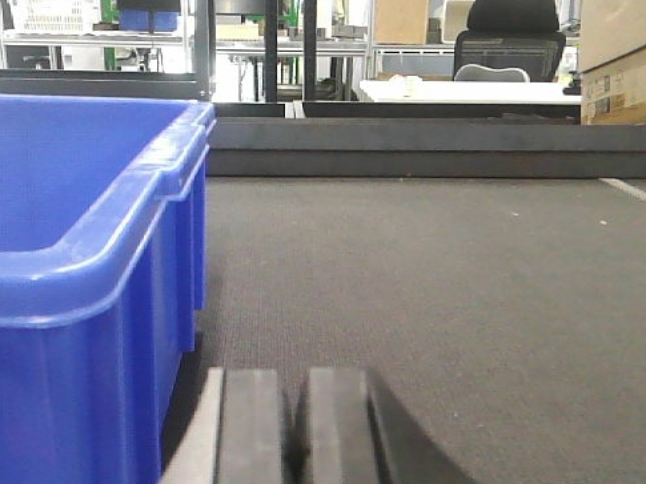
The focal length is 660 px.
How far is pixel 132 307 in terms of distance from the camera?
0.260 metres

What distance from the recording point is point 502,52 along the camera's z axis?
2903 mm

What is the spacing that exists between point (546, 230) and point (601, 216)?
3.95 inches

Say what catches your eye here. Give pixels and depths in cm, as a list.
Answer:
- conveyor (458, 283): 62.0 cm
- office chair (505, 39): 289.2 cm
- blue bin (19, 298): 17.5 cm

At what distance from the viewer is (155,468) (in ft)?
0.947

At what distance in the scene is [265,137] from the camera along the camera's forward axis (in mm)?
960

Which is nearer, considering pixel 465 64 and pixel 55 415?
pixel 55 415

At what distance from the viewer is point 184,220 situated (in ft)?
1.234

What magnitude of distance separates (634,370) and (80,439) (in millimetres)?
396

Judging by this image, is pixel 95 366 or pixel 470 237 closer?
pixel 95 366

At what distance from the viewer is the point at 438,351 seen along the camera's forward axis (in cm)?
49.3

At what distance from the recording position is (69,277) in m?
0.181

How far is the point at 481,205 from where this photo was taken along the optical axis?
87.5 centimetres

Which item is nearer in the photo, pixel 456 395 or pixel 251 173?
pixel 456 395

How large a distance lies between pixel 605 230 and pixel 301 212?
1.168 feet

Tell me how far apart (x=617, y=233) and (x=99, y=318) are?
0.699m

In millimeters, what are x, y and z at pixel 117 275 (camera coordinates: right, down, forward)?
(-64, 11, 203)

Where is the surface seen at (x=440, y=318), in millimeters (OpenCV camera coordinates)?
(96, 63, 548)
